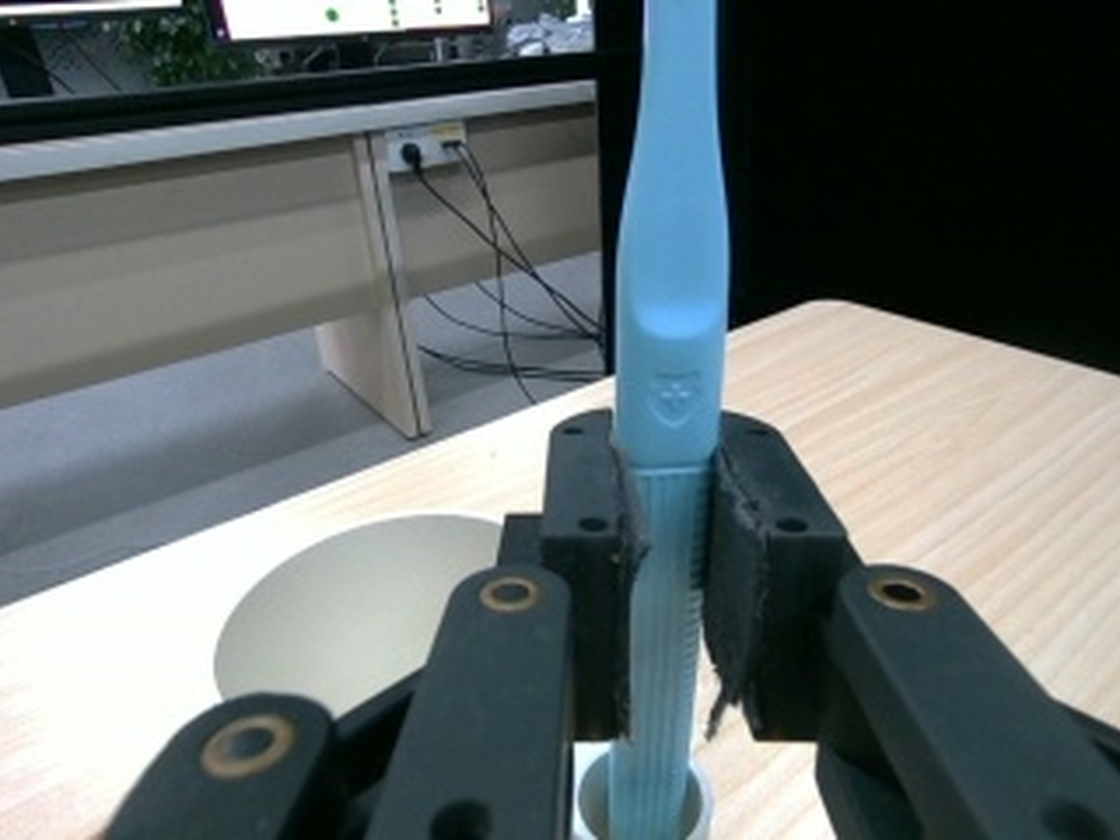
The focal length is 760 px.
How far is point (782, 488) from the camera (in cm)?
8.4
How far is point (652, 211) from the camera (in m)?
0.079
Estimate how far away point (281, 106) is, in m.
0.873
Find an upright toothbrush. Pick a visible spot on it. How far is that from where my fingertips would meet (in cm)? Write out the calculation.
Where the fingertips would meet: at (667, 463), depth: about 11.2 cm
Upright toothbrush: at (670, 295), depth: about 8.2 cm
Ahead = object depth - fingertip depth = 8.2 - 11.2 = -3.0 cm
Right of the fingertips: about -0.3 cm
Down from the fingertips: about -2.0 cm
Total distance = sqrt(ahead^2 + right^2 + down^2) = sqrt((-3.0)^2 + (-0.3)^2 + (-2.0)^2) = 3.6 cm
